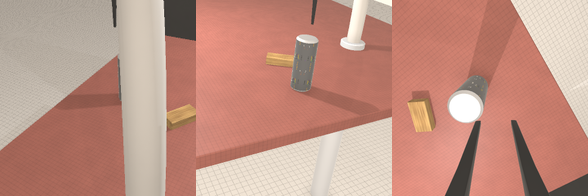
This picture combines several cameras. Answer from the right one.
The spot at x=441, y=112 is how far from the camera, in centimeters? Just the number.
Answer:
35.0
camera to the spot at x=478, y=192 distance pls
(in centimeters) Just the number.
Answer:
44.1
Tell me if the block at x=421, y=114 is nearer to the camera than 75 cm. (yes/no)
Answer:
Yes.
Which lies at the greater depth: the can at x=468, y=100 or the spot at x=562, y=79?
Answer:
spot at x=562, y=79
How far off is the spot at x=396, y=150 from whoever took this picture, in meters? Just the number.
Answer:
0.394
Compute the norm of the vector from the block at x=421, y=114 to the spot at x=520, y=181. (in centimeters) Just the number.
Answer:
35.8
